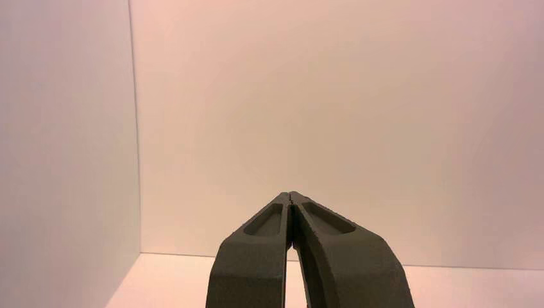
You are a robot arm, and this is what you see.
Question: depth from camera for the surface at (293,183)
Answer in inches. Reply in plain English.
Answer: Depth: 24.5 inches.

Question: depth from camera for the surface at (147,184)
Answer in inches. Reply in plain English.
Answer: Depth: 24.3 inches.

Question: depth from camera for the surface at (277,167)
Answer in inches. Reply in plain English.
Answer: Depth: 24.0 inches.

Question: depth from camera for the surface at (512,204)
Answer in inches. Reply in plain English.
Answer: Depth: 25.8 inches.

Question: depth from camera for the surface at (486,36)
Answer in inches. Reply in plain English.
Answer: Depth: 21.4 inches.

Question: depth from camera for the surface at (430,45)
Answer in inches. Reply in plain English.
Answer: Depth: 21.5 inches.

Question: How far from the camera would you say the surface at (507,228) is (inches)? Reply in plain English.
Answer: It's about 26.5 inches away.

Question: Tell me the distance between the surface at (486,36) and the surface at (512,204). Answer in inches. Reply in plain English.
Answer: Roughly 15.6 inches in a straight line.

